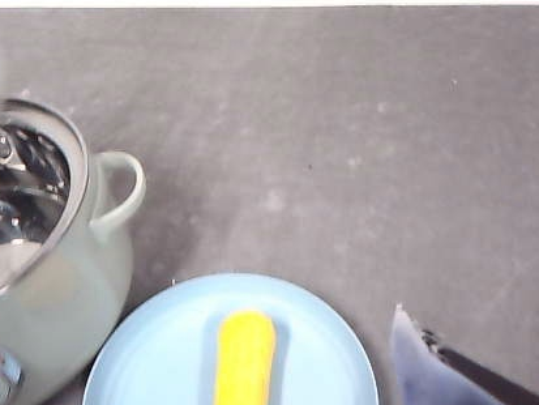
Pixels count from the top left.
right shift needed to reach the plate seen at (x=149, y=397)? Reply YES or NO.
NO
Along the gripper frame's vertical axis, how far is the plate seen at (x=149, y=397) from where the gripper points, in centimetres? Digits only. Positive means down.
19.8
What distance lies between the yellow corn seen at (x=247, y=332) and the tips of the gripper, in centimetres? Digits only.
28.3
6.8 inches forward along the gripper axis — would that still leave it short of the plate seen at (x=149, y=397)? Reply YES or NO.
YES
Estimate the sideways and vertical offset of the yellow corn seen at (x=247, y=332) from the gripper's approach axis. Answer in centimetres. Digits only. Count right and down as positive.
(3.5, 14.6)
